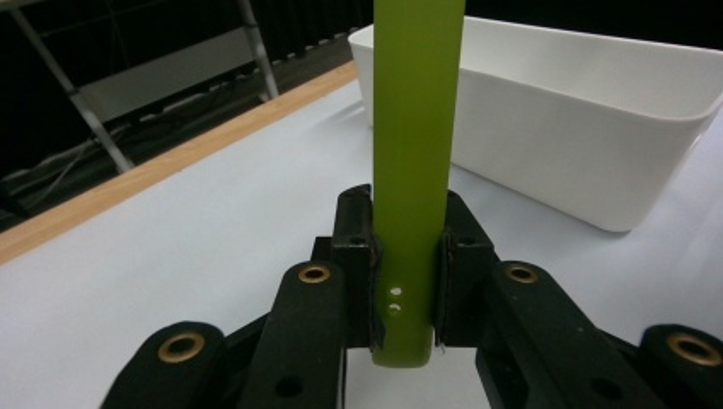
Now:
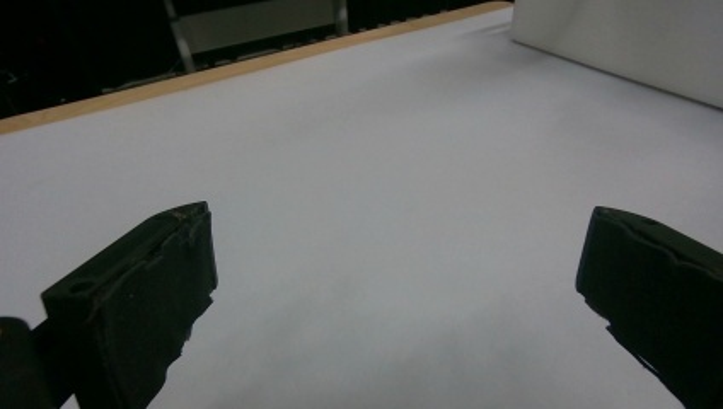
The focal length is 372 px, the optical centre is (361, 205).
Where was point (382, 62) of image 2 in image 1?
[214, 192]
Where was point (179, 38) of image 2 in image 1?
[84, 110]
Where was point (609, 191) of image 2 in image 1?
out of view
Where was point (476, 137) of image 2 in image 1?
hidden
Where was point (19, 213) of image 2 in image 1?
out of view
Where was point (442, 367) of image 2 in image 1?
out of view
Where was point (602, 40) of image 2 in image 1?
hidden
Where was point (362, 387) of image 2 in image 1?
out of view
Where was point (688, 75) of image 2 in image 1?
[544, 186]
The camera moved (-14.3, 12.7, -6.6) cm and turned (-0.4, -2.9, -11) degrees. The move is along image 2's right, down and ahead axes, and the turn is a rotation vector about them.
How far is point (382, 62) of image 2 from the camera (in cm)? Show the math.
Same point in image 1: (214, 192)
Lens distortion: small
Without the rotation = (214, 192) rotated by (0.4, 2.9, 11) degrees = (240, 164)
Shift in x = 240 − 382 = -142 px
Pixels from centre = 240 − 361 = -121 px
Depth = (focal length × move right − pixels from centre × move ahead) ÷ shift = (372 × (-14.3) − (-121) × (-6.6)) ÷ (-142) = (-5319.6 − 798.6) ÷ (-142) = -6118.2 ÷ (-142) = 43.1 cm
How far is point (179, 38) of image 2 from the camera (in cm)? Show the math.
Same point in image 1: (84, 110)
Lens distortion: small
Without the rotation = (84, 110) rotated by (0.4, 2.9, 11) degrees = (134, 63)
Shift in x = 134 − 179 = -45 px
Pixels from centre = 134 − 361 = -227 px
Depth = (focal length × move right − pixels from centre × move ahead) ÷ shift = (372 × (-14.3) − (-227) × (-6.6)) ÷ (-45) = (-5319.6 − 1498.2) ÷ (-45) = -6817.8 ÷ (-45) = 151.5 cm
